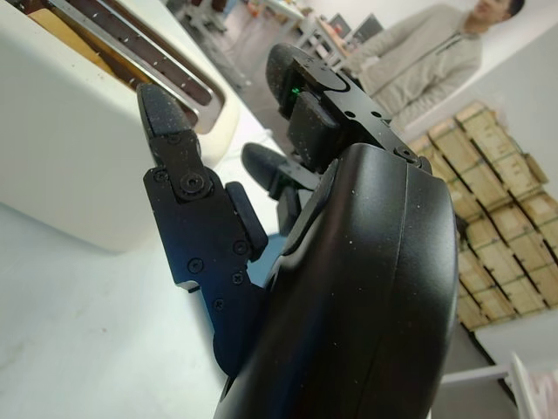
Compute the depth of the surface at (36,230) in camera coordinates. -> Measured from the camera, the surface at (36,230) is 225 mm away.
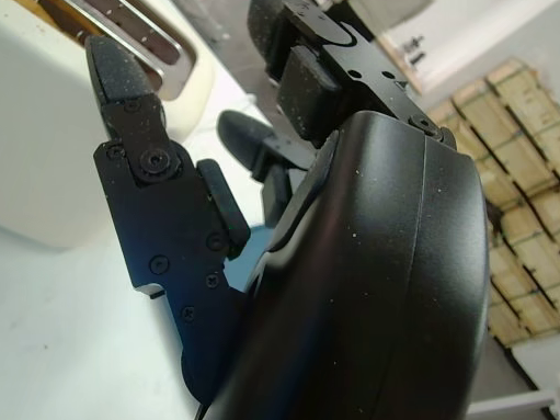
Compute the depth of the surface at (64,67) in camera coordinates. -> Measured from the camera, the surface at (64,67) is 136 mm away.
